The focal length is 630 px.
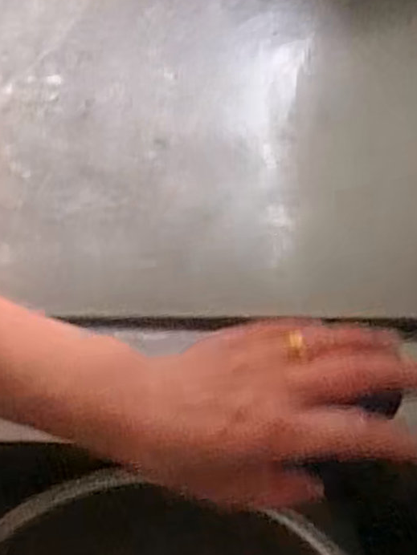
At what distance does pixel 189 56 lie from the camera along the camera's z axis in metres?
0.54

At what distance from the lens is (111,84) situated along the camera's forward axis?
1.701 ft

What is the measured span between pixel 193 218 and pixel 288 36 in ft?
0.68

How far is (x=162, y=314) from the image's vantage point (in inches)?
17.15

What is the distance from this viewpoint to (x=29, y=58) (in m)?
0.52

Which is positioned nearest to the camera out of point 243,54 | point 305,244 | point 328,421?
point 328,421

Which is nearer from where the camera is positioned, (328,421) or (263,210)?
(328,421)

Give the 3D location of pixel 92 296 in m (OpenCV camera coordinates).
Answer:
(-0.082, 0.012, 0.436)

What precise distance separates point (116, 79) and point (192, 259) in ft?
0.59

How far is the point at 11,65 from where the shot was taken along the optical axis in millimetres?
518

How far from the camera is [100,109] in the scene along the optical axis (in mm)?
506

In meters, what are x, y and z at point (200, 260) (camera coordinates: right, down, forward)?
(-0.007, -0.013, 0.455)

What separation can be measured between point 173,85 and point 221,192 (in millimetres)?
113

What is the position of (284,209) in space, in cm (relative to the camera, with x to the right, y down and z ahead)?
(5.5, -5.2, 47.8)

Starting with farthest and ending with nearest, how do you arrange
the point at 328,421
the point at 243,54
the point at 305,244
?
the point at 243,54
the point at 305,244
the point at 328,421

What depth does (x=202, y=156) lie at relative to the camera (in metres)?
0.49

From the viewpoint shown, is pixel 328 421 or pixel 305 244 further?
pixel 305 244

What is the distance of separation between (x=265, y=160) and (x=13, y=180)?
19.5cm

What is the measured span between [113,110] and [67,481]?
30.0cm

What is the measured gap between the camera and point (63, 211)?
18.24 inches

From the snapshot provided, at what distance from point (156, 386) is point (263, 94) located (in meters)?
0.30

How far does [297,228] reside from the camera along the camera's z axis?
1.551 feet

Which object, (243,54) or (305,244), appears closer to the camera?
(305,244)
